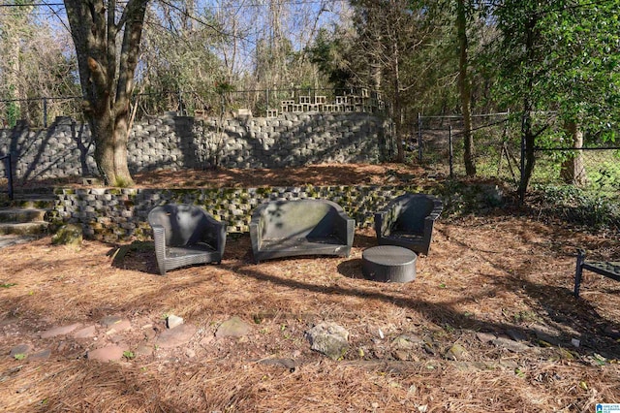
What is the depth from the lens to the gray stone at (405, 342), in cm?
277.5
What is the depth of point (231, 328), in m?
2.961
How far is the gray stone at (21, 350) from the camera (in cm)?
273.1
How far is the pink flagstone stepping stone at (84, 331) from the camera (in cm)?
295.1
